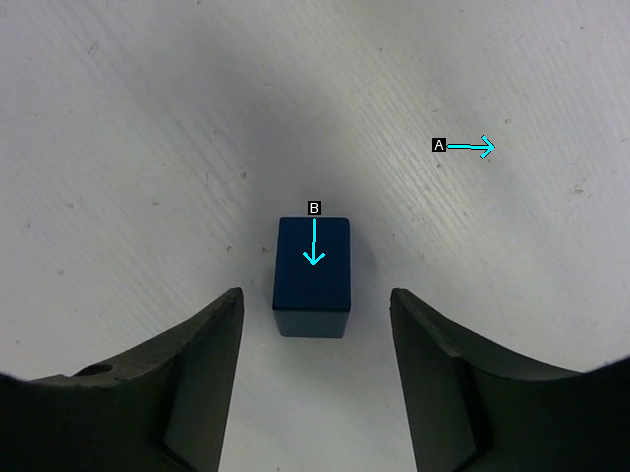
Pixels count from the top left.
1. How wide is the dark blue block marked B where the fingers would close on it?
1.1 inches.
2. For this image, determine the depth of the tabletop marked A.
5.6 inches.
